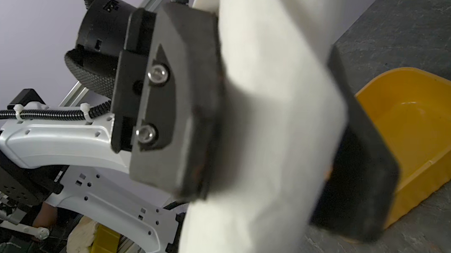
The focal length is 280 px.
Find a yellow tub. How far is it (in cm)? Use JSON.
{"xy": [424, 113], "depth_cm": 42.2}
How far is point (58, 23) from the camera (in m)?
0.62
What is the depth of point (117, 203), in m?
0.42
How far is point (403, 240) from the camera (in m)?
0.35
